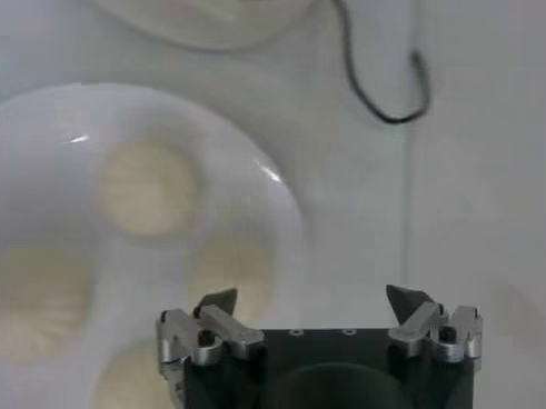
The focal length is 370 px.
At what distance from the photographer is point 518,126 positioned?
34.5cm

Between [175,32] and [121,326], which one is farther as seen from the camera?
[175,32]

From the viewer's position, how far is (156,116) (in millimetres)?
319

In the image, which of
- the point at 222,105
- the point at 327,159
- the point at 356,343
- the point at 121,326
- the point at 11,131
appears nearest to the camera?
the point at 356,343

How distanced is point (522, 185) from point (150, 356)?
37.2cm

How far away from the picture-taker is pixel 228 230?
1.150ft

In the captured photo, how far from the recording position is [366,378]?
12.8cm

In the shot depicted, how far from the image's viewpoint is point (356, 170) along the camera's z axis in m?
0.429

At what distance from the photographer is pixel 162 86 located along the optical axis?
34.5cm

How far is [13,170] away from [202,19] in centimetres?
21.1

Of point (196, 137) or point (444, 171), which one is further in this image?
point (444, 171)

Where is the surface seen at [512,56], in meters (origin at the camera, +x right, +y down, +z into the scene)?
(0.247, -0.153, 0.362)

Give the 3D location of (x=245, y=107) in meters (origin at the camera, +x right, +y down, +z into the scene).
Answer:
(-0.028, -0.099, 0.377)

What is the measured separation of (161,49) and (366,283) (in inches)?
12.81

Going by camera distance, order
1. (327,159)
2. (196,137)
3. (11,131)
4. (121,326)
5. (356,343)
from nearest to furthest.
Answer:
1. (356,343)
2. (11,131)
3. (121,326)
4. (196,137)
5. (327,159)

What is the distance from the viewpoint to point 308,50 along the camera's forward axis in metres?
0.416

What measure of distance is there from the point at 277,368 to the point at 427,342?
64 millimetres

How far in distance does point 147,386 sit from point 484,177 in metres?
0.378

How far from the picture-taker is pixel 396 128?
461 mm

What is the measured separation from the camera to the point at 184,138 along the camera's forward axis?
33.2 cm

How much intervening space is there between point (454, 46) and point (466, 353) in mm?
409

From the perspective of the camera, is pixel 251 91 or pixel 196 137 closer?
pixel 196 137

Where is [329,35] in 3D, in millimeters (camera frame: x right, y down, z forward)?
(67, -200, 431)
